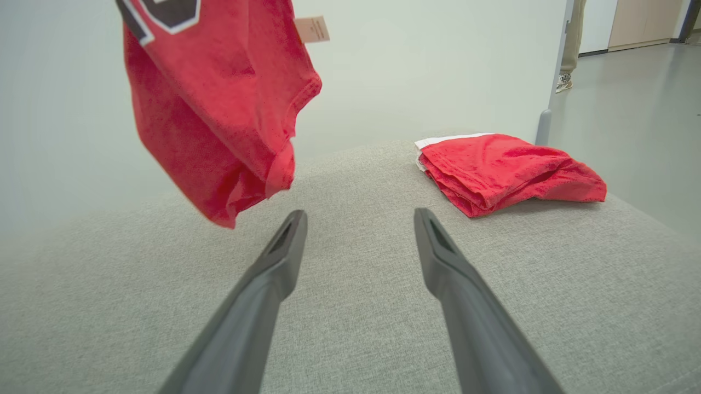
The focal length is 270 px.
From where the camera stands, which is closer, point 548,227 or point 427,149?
point 548,227

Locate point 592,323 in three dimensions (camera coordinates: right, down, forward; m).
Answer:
(0.176, 0.093, 0.189)

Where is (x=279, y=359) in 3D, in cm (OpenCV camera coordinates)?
(-5.3, 12.3, 20.0)

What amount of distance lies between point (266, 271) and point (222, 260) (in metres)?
0.24

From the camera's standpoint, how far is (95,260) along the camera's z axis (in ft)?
1.07

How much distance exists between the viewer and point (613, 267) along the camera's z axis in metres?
0.22

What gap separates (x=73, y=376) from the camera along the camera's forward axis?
20.7cm

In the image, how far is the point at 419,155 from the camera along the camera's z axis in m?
0.39

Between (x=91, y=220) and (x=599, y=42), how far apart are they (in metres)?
3.81

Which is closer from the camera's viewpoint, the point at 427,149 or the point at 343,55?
the point at 427,149

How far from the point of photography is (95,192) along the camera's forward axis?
2.585 ft

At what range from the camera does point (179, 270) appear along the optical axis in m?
0.28

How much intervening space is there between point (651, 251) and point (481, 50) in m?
0.72

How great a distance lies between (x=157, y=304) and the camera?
0.25 metres

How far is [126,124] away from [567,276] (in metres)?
0.96

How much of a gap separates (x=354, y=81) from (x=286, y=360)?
2.331 feet

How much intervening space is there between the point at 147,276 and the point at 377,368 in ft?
0.84

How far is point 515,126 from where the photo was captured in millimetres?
906

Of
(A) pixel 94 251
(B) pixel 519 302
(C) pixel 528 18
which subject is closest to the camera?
(B) pixel 519 302

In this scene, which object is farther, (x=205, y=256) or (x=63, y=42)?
(x=63, y=42)

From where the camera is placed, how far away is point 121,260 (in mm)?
318

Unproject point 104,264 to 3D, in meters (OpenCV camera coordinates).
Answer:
(-0.297, 0.083, 0.315)

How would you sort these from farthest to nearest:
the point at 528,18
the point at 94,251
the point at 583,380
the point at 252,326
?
the point at 528,18 → the point at 94,251 → the point at 583,380 → the point at 252,326
